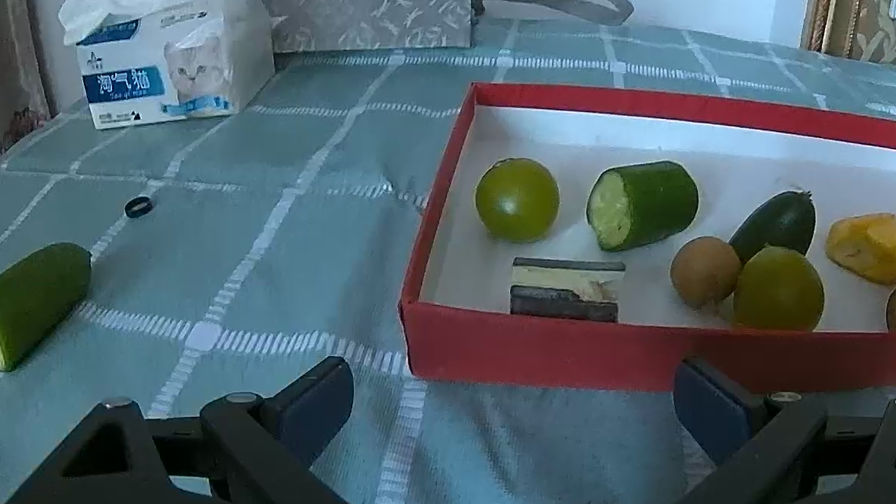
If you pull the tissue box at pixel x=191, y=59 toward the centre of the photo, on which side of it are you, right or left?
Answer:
Right.
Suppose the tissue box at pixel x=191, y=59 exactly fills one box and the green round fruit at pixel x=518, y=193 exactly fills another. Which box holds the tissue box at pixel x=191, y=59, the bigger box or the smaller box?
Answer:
The bigger box.
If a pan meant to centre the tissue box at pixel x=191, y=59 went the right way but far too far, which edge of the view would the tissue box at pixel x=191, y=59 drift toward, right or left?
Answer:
Right.
